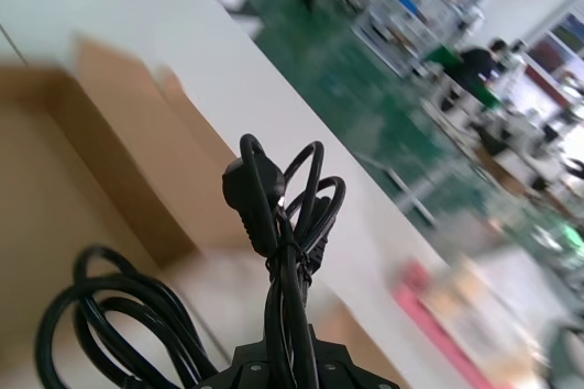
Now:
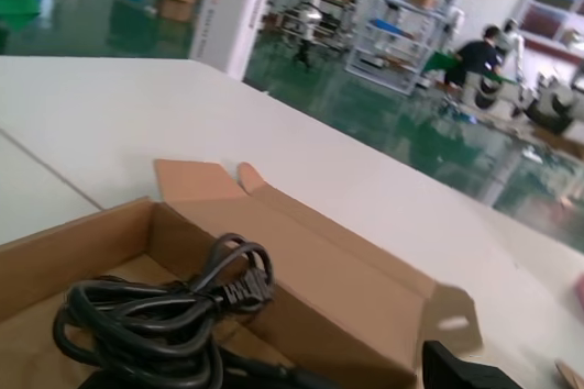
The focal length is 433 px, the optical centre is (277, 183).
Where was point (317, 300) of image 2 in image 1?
[164, 191]
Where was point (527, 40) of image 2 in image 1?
[529, 66]
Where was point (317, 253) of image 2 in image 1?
[193, 164]
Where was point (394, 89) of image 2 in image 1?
[389, 66]
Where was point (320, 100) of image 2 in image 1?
[318, 52]
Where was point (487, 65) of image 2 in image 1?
[481, 76]
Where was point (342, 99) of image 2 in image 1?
[337, 57]
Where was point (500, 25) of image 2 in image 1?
[510, 43]
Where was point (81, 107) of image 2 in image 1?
out of view
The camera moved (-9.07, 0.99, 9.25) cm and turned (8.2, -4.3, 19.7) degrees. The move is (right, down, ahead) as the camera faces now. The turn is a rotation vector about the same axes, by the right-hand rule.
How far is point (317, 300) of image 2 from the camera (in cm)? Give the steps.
Same point in image 1: (164, 191)
Lens distortion: small
Without the rotation = (164, 191) rotated by (-8.2, 4.3, -19.7) degrees = (216, 284)
Disparity in x = 216 - 317 = -101 px
Pixels from centre = 216 - 277 = -61 px
Depth = (focal length * move right - pixels from centre * move ahead) / disparity = (433 * (-9.07) - (-61) * 9.25) / (-101) = (-3927.31 - (-564.25)) / (-101) = -3363.06 / (-101) = 33.3 cm
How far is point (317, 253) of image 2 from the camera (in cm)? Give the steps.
Same point in image 1: (193, 164)
Lens distortion: small
Without the rotation = (193, 164) rotated by (-8.2, 4.3, -19.7) degrees = (234, 249)
Disparity in x = 234 - 317 = -83 px
Pixels from centre = 234 - 277 = -43 px
Depth = (focal length * move right - pixels from centre * move ahead) / disparity = (433 * (-9.07) - (-43) * 9.25) / (-83) = (-3927.31 - (-397.75)) / (-83) = -3529.56 / (-83) = 42.5 cm
